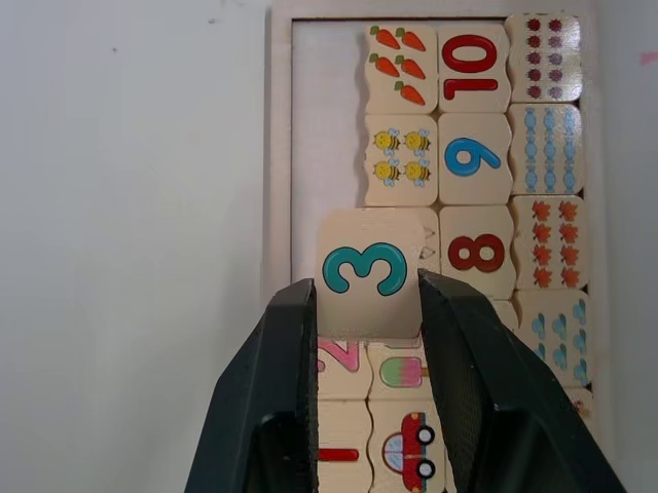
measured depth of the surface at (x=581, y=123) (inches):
6.2
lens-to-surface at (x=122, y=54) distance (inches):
6.4
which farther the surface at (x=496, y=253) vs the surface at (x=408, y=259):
surface at (x=496, y=253)
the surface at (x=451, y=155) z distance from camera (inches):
6.1
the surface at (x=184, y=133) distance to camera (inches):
6.3
